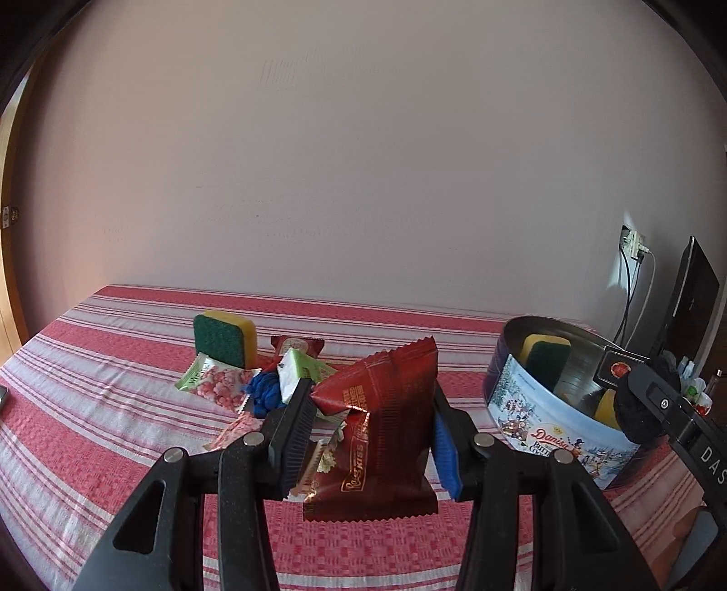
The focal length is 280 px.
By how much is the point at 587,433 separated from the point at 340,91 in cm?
51.7

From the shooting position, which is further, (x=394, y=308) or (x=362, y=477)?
(x=394, y=308)

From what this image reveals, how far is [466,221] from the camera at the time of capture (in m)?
0.450

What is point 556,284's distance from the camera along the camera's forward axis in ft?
1.735

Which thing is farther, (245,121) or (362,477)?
(245,121)

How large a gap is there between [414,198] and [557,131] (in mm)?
372

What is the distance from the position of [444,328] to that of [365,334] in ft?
0.452

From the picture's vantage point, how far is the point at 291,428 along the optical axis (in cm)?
8.2

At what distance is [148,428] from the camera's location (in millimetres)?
168

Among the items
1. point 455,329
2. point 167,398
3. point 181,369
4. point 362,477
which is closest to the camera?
point 362,477

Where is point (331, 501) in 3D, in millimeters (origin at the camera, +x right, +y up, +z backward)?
(-10, -60, -75)

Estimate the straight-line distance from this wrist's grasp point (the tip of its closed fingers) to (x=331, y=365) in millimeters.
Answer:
179

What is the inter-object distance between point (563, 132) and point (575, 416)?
571mm

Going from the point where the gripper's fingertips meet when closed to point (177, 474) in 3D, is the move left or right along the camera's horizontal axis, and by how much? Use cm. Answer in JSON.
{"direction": "left", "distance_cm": 5.1}

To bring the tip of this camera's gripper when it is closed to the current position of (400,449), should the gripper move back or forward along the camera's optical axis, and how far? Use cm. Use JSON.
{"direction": "back", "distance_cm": 4.8}

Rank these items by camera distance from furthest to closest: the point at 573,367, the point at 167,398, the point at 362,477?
the point at 573,367
the point at 167,398
the point at 362,477

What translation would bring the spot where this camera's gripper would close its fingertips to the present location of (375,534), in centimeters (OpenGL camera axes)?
(0.8, -10.1, -0.2)

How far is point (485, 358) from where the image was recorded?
362 millimetres

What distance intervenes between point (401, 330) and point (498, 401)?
0.633 ft

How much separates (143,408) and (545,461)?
0.285m

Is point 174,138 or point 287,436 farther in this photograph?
point 174,138

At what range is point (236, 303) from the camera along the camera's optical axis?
0.419m

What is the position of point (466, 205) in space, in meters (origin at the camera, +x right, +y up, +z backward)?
(0.178, 0.188, -0.438)

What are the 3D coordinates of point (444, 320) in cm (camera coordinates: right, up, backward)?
(13.9, -1.1, -46.9)

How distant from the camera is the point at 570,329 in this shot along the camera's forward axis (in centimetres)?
33.4

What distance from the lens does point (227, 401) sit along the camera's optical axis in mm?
213

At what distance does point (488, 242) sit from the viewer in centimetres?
47.1
